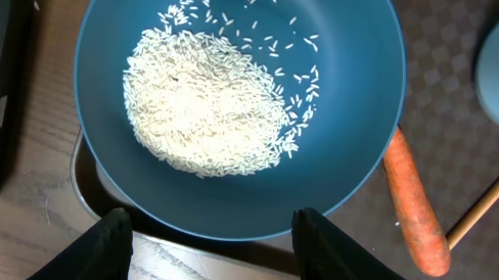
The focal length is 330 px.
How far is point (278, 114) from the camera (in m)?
0.25
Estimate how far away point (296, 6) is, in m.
0.24
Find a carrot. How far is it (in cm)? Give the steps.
Pixel: (422, 233)
Opposite edges: (396, 211), (426, 199)
Span in pixels = √((426 − 396)² + (211 − 199)²) = 32 px
Real span ≈ 2.3 cm
Distance from the camera = focal length × real span ÷ span in pixels = 330 × 2.3 ÷ 32 = 23.7 cm
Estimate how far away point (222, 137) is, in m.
0.24
